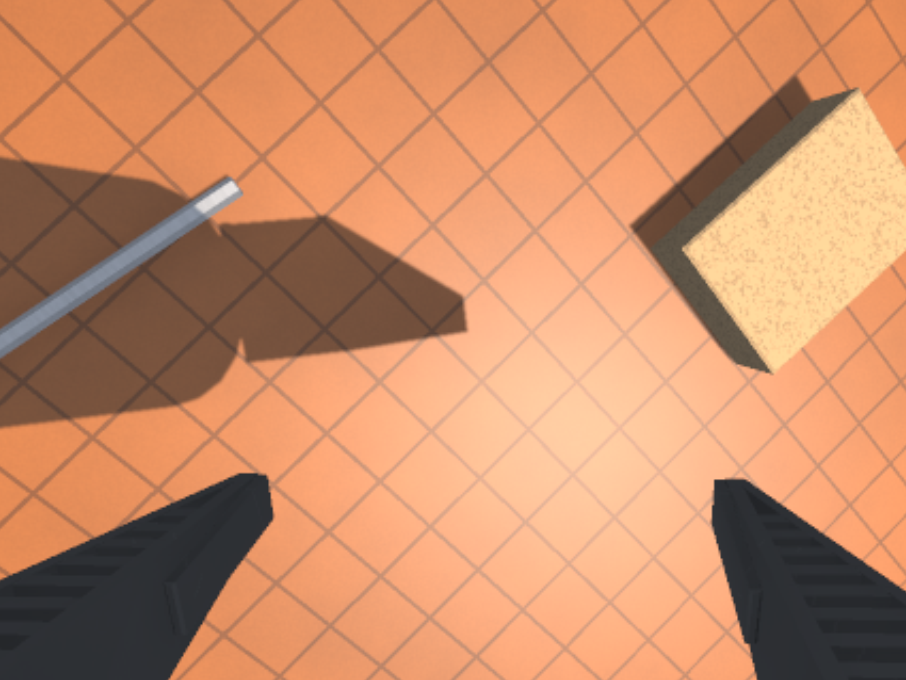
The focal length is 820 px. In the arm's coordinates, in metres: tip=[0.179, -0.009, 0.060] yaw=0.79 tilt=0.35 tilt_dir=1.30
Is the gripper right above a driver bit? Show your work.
Driver bit: at (90, 282)
Where the gripper would land: (430, 407)
Gap right in the picture ≈ -0.073 m
Gap up in the picture ≈ 0.033 m
Picture right, in the arm's axes = (cos(yaw), sin(yaw)) = (cos(0.79), sin(0.79)) = (0.704, 0.710)
Picture up, in the arm's axes = (-sin(yaw), cos(yaw)) = (-0.710, 0.704)
Move = gap right * picture right + gap up * picture up = -0.073 * (0.704, 0.710) + 0.033 * (-0.710, 0.704) = (-0.075, -0.029) m
Goal = tip + move = (0.179, -0.009) + (-0.075, -0.029) = (0.104, -0.038) m
Length of the move = sqrt((-0.075)^2 + (-0.029)^2) = 0.080 m
Lined up (within 0.02 m)? 0.080 >= 0.02, so no
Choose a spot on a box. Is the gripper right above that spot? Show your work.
Box: at (796, 231)
Where the gripper would land: (430, 407)
Gap right in the picture ≈ 0.091 m
Gap up in the picture ≈ 0.045 m
Picture right, in the arm's axes = (cos(yaw), sin(yaw)) = (cos(0.79), sin(0.79)) = (0.704, 0.710)
Picture up, in the arm's axes = (-sin(yaw), cos(yaw)) = (-0.710, 0.704)
Move = gap right * picture right + gap up * picture up = 0.091 * (0.704, 0.710) + 0.045 * (-0.710, 0.704) = (0.032, 0.096) m
Goal = tip + move = (0.179, -0.009) + (0.032, 0.096) = (0.211, 0.087) m
Length of the move = sqrt(0.032^2 + 0.096^2) = 0.101 m
Lined up (within 0.02 m)? 0.101 >= 0.02, so no
